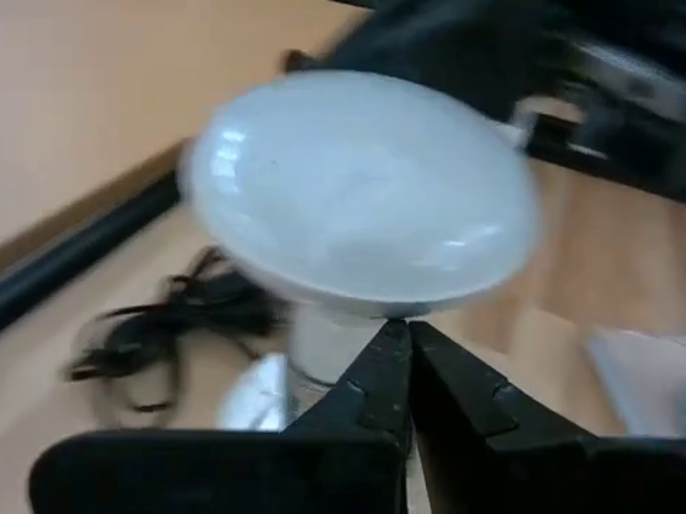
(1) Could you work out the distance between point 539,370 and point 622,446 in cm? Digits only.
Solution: 27.0
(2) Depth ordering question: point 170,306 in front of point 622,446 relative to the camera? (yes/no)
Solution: No.
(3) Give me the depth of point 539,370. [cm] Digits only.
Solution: 27.9
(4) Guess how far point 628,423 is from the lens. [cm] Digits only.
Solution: 25.2
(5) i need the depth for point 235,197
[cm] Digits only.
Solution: 10.6
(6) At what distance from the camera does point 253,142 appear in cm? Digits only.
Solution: 12.0
